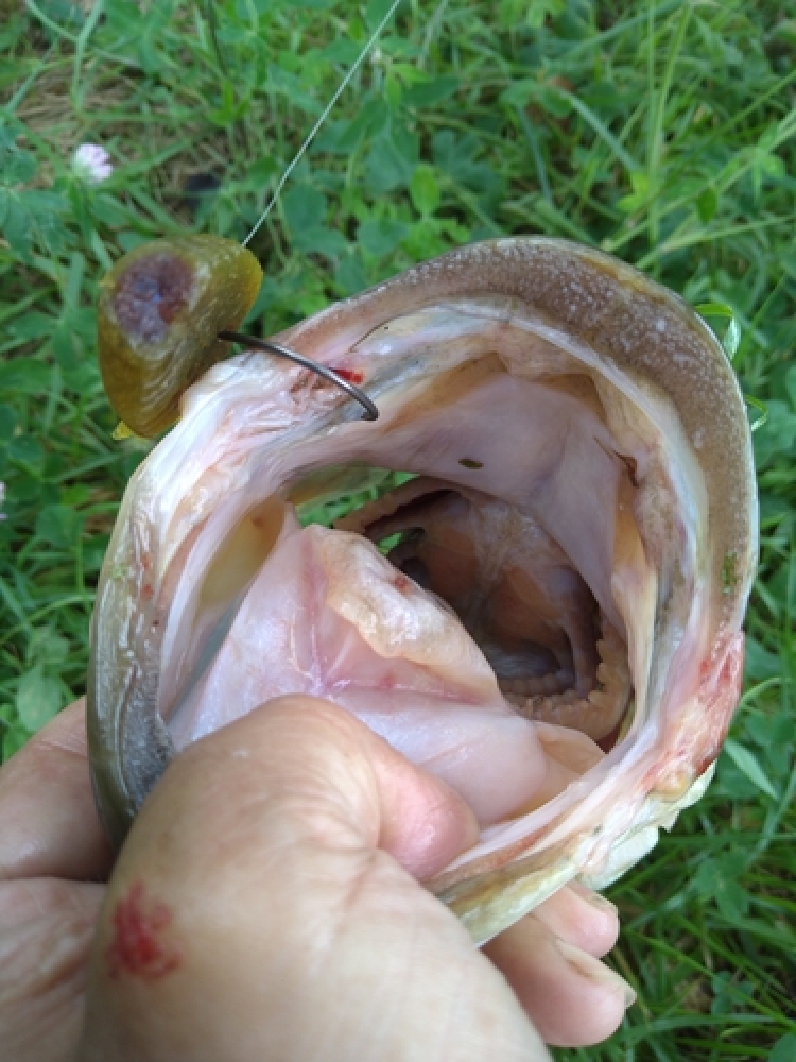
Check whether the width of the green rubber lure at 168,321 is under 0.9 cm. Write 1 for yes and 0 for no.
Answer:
0
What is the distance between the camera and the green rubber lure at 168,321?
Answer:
21.2 cm
